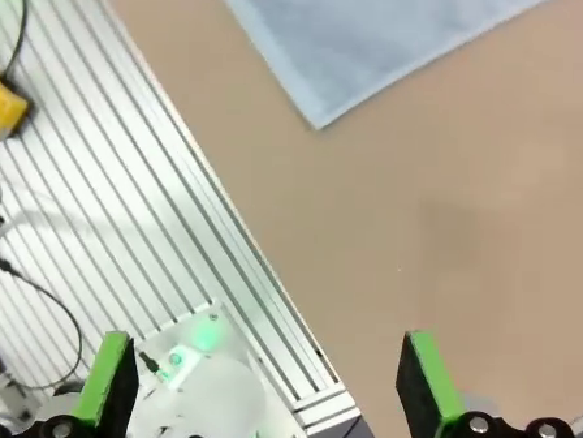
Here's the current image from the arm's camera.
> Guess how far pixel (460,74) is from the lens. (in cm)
39.0 cm
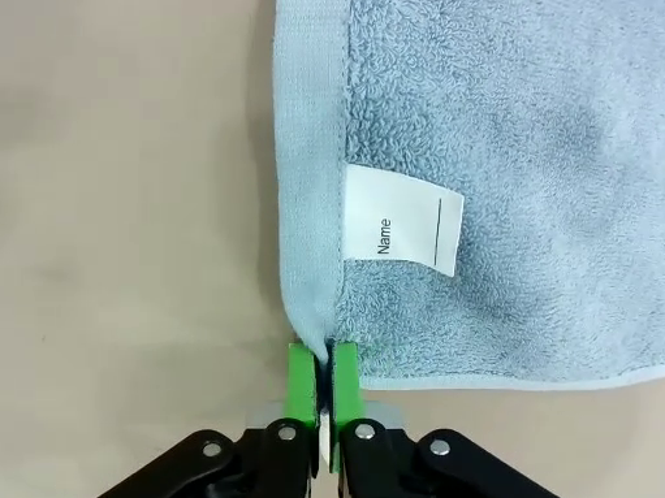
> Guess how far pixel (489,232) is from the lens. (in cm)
14.1 cm
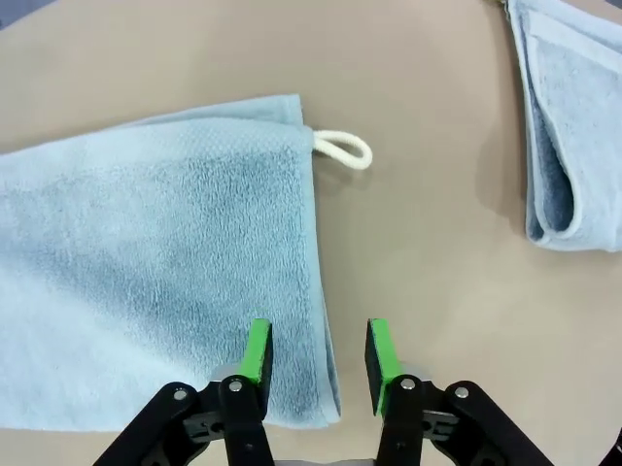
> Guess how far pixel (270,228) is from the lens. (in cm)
16.8 cm
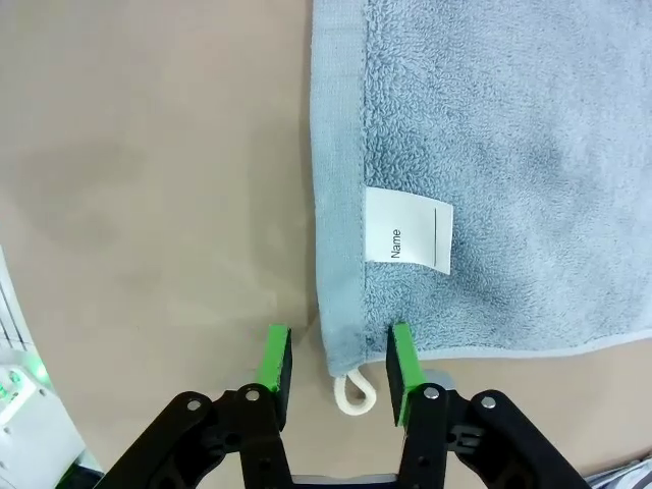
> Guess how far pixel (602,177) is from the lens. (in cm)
13.0 cm
